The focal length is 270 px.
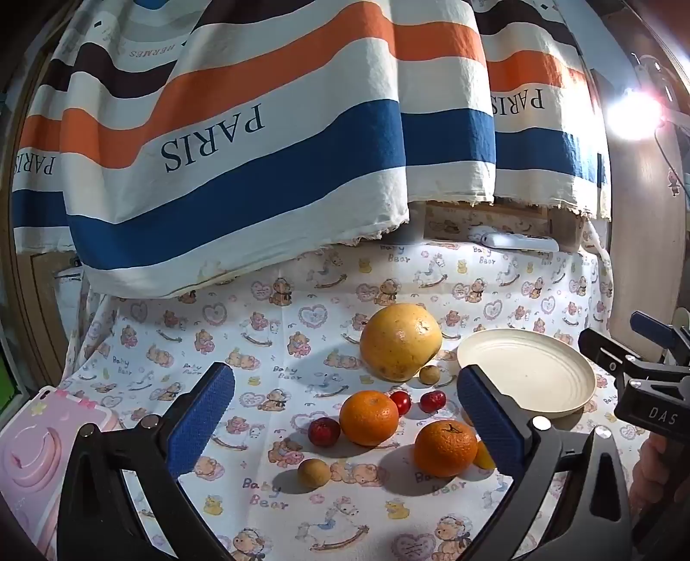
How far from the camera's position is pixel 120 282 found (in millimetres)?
212

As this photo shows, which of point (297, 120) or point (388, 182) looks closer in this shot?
point (388, 182)

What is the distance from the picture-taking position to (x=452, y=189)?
0.264 m

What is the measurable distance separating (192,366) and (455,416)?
1.065ft

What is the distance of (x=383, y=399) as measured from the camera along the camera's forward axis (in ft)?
0.674

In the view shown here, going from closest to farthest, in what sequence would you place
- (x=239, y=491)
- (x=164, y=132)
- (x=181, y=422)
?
(x=181, y=422), (x=239, y=491), (x=164, y=132)

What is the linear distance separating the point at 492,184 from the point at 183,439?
1.109ft

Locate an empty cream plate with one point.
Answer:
(528, 373)

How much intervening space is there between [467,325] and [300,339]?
0.783 ft

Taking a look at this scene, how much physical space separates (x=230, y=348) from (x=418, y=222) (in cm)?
30.3

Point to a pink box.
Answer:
(39, 453)

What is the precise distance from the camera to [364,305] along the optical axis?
1.103 feet

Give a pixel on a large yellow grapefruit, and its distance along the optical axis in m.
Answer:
[400, 341], 0.252 m

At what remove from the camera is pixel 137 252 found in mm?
228

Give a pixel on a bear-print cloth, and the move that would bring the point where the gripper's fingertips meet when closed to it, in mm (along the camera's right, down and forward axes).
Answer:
(268, 358), offset (-98, 57, 197)

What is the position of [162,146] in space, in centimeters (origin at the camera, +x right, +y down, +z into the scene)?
(-19.5, -15.3, 20.6)

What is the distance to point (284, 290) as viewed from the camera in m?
0.321

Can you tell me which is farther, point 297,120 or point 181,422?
point 297,120

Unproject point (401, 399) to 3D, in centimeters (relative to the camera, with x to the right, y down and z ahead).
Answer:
(5.5, 10.7, 23.4)

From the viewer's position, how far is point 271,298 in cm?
32.4

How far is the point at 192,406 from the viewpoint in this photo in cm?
7.0
